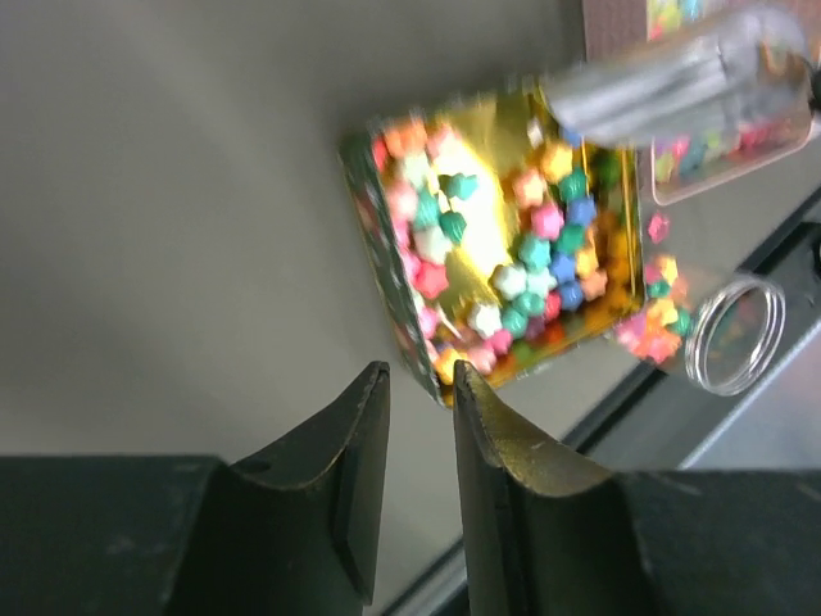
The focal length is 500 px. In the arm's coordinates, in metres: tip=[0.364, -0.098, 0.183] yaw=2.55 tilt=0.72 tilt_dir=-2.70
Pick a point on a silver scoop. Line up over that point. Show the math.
Silver scoop: at (734, 71)
Spot straight below the gripper: (307, 273)
Error right in the picture ≈ 0.158 m
Error up in the picture ≈ 0.098 m
Picture right, in the arm's axes = (cos(yaw), sin(yaw)) = (cos(2.55), sin(2.55)) = (-0.830, 0.558)
Picture up, in the arm's axes = (-sin(yaw), cos(yaw)) = (-0.558, -0.830)
Move = error right × picture right + error up × picture up = 0.158 × (-0.830, 0.558) + 0.098 × (-0.558, -0.830) = (-0.186, 0.007) m
Goal = tip + move = (0.364, -0.098) + (-0.186, 0.007) = (0.178, -0.091) m
Distance to move = √((-0.186)² + 0.007²) = 0.186 m
Lined up before moving (within 0.02 m)? 0.186 ≥ 0.02, so no
